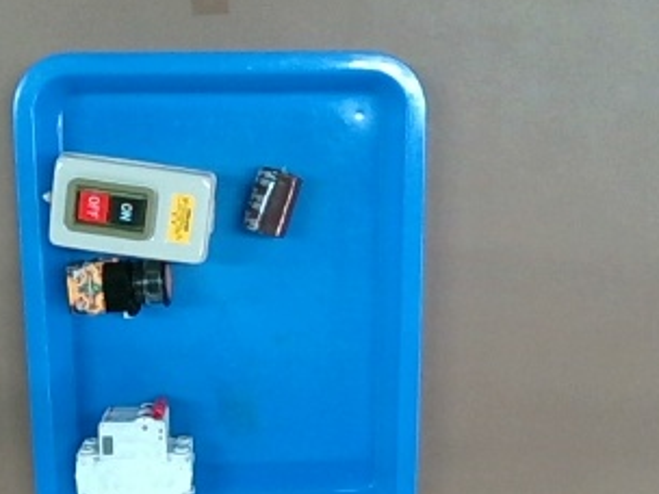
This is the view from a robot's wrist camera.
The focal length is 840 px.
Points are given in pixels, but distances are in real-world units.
Operator: Measure the point at (608, 148) to the point at (109, 341), straight line.
Robot: I'd say 14.5 inches.
Operator: Report the depth value at the point at (300, 445).
Robot: 23.6 inches from the camera.
Operator: Find the depth of the point at (109, 341).
Robot: Estimated at 22.6 inches.
Operator: If you stretched a string from the point at (243, 330) straight to the point at (584, 345), how long would it be?
Robot: Approximately 9.6 inches.
Operator: What is the depth value of the point at (584, 345)?
Robot: Close to 24.2 inches.
Operator: How far does the point at (243, 330) lie from the point of view of this shot?
Robot: 23.0 inches.
